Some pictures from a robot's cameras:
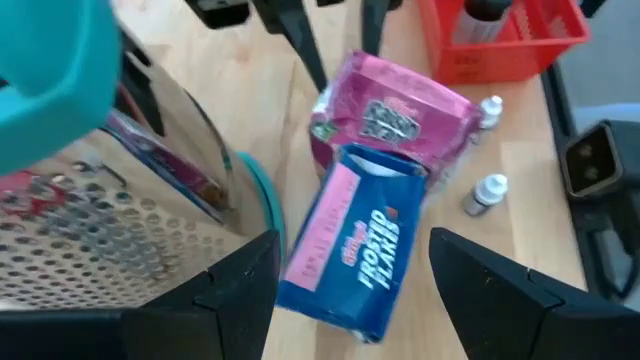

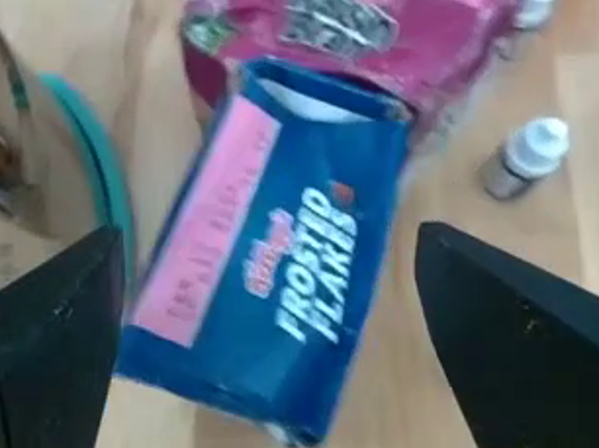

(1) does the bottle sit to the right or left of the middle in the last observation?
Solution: Right.
